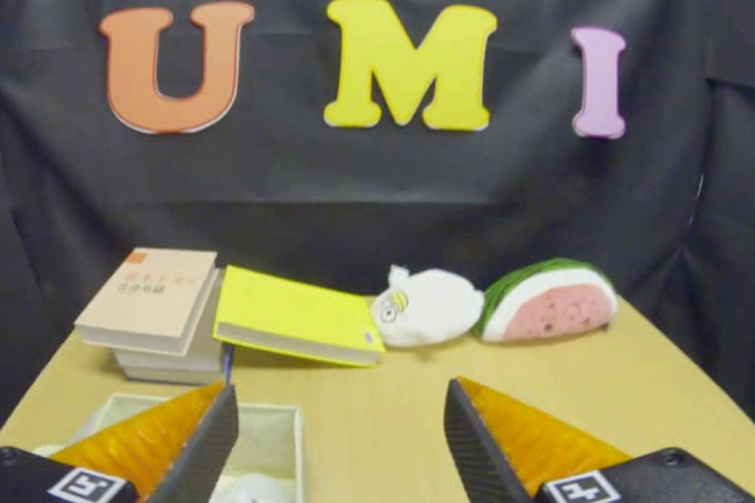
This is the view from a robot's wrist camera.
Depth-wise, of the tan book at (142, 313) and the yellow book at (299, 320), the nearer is the tan book.
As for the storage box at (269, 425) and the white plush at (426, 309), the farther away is the white plush.
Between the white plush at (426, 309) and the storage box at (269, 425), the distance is 36cm.
